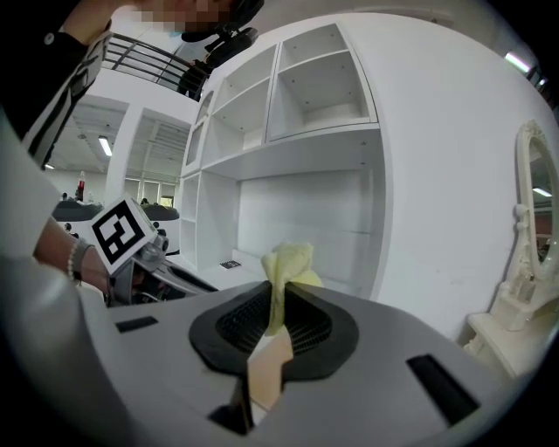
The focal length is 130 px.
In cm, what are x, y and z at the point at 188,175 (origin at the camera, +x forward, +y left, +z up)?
(66.5, 52.7, 26.3)

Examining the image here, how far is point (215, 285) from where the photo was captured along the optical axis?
48.6cm

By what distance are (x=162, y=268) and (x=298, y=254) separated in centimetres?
17.9

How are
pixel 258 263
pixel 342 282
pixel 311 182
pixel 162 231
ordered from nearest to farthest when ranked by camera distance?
pixel 342 282 → pixel 311 182 → pixel 258 263 → pixel 162 231

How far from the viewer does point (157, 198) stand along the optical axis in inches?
190.54

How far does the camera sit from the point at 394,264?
190 millimetres

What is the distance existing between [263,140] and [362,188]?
0.375 metres

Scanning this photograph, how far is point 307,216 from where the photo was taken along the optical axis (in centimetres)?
55.0

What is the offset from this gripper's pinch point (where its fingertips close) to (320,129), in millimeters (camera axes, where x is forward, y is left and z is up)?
(155, -103, 261)

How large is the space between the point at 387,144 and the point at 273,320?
32.5 centimetres

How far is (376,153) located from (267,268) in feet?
1.279

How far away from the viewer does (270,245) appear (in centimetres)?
65.7

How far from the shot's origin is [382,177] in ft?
0.730

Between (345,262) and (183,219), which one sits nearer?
(345,262)

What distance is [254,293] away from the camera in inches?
3.31

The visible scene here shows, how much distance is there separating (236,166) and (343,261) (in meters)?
0.573

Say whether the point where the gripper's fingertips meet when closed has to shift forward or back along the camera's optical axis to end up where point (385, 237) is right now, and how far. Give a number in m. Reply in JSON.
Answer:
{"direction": "forward", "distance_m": 0.089}

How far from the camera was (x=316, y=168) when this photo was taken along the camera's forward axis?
480 mm

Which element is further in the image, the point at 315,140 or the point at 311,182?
the point at 311,182

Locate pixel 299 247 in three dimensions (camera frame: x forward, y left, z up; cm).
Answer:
(11.3, -1.8, -2.4)

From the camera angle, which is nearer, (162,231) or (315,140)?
(315,140)

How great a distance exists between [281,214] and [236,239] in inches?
14.21

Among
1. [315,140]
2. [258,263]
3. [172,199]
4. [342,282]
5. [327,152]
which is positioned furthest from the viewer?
[172,199]

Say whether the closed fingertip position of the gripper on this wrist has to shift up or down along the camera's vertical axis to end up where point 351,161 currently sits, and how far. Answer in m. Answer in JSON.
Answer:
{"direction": "up", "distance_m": 0.238}

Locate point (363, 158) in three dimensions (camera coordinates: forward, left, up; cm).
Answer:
(33.0, -25.4, 18.2)

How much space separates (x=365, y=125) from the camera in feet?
0.677

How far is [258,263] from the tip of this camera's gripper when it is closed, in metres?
0.588
